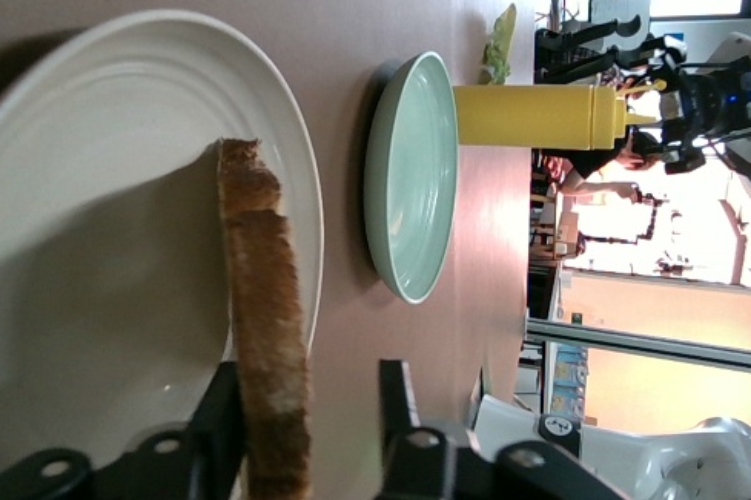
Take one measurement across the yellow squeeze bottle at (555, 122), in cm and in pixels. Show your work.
Physical size ≈ 6.2 cm
Endpoints: (555, 86), (555, 148)
Size in the image = 148 - 86 = 62 px
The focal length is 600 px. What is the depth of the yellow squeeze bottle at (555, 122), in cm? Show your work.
Depth = focal length · physical size / size in the image = 600 · 6.2 / 62 = 60.0 cm
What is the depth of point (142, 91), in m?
0.209
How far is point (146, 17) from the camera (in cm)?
18.4
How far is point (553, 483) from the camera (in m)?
0.100
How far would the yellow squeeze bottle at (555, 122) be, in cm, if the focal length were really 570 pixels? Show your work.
Depth = focal length · physical size / size in the image = 570 · 6.2 / 62 = 57.0 cm
